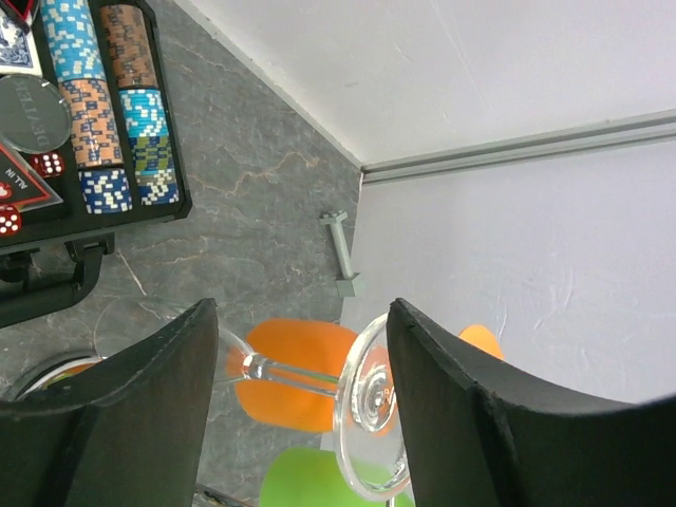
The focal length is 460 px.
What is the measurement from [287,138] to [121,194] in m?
0.329

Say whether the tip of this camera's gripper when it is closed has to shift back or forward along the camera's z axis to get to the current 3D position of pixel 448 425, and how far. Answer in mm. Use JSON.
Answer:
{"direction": "back", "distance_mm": 62}

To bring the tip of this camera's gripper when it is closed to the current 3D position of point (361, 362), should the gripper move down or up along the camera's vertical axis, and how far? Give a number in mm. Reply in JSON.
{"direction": "down", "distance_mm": 22}

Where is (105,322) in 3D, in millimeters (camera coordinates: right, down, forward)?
(-223, 66, 420)

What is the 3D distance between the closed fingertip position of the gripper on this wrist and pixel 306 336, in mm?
170

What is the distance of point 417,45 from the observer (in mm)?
570

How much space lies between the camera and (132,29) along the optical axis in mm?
387

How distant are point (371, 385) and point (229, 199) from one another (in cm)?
43.2

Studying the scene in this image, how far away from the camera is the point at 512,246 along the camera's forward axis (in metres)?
0.683

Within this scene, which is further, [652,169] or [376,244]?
[376,244]

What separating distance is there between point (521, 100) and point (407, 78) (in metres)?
0.159

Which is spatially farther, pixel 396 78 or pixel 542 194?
pixel 542 194

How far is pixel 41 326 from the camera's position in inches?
14.70

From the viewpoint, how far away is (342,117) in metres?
0.726

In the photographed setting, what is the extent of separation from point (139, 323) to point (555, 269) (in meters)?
0.533

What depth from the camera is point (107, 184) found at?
0.361 metres

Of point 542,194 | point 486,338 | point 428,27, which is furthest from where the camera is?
point 542,194

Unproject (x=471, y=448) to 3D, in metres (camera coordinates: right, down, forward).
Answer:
(0.022, 0.032, 0.075)

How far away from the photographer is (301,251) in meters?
0.671

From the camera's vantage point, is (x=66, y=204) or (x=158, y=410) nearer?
(x=158, y=410)

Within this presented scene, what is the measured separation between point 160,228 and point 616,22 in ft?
1.751

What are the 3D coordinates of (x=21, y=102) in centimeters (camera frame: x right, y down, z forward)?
(-23.1, -11.0, 31.6)

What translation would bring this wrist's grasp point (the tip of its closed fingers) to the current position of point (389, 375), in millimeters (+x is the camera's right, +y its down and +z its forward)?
(31, 30, 29)

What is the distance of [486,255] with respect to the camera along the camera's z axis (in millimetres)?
699

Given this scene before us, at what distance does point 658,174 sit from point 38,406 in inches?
28.58

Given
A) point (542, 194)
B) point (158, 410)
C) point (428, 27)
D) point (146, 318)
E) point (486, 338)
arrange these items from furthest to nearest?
point (542, 194) > point (428, 27) > point (146, 318) > point (486, 338) > point (158, 410)

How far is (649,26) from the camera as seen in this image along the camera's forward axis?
0.506 meters
